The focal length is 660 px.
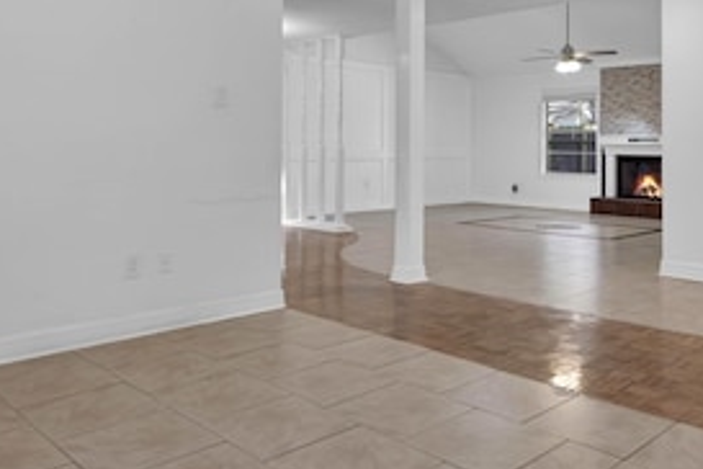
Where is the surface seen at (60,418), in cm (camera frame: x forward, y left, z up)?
(273, 108, -68)

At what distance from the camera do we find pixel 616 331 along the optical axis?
3.66m

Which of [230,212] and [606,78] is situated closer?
[230,212]

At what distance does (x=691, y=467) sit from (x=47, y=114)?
320cm

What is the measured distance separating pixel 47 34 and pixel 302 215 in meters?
5.69

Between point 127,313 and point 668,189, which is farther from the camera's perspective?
point 668,189

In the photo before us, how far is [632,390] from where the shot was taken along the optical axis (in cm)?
277

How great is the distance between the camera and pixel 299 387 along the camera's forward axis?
2.94 m

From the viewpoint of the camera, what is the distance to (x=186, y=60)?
12.5 feet

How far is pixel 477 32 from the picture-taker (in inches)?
402

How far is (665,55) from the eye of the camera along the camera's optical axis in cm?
502

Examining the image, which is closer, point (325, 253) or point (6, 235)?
point (6, 235)

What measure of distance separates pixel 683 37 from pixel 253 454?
177 inches

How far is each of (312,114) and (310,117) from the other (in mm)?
47

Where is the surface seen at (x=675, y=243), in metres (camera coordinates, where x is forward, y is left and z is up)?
(5.13, -2.66, -0.07)

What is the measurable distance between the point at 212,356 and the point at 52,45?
173cm

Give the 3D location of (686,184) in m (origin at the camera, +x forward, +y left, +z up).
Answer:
(5.02, -2.71, 0.41)

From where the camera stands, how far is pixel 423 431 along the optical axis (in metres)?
2.45

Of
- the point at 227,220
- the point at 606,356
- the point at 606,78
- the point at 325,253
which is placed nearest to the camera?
the point at 606,356

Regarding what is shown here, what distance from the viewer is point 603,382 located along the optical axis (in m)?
2.87

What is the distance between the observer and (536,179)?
1133 cm

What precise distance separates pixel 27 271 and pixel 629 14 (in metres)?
7.94

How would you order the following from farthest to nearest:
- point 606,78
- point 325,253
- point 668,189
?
point 606,78
point 325,253
point 668,189
